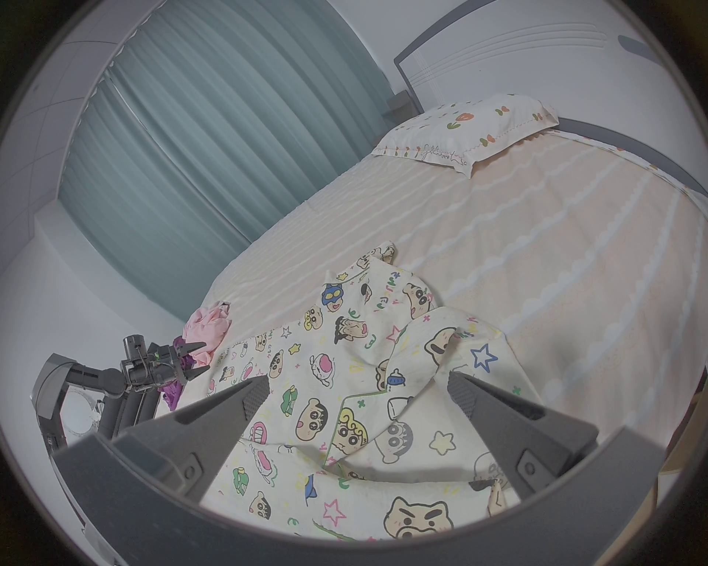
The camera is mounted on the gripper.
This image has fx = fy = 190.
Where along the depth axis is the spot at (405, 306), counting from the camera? From where the picture was taken, the spot at (405, 306) is about 0.227 m away.
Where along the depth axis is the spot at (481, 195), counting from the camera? From where the picture was taken, the spot at (481, 195) is about 0.288 m away.
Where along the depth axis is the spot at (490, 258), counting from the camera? From where the picture was taken, the spot at (490, 258) is about 0.211 m away.
